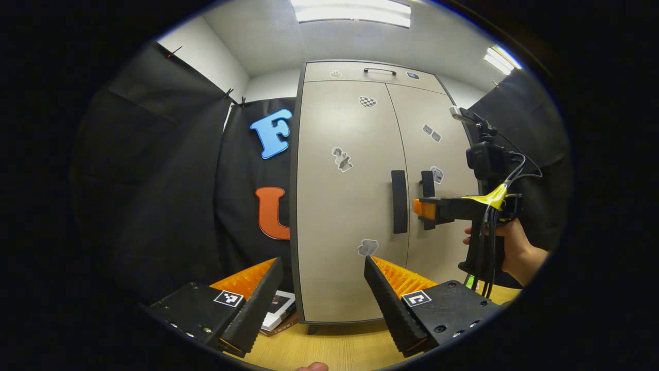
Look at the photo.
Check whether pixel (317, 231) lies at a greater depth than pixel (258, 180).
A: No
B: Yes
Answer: A
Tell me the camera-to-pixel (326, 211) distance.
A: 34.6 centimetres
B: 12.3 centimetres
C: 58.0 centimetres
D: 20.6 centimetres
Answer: A
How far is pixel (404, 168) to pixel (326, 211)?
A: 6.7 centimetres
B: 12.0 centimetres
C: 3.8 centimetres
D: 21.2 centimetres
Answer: D
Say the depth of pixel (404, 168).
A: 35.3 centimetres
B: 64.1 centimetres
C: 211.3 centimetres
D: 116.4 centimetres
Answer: A
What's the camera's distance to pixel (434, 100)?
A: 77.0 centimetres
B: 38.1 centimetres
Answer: B
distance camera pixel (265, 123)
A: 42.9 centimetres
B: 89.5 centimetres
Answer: B
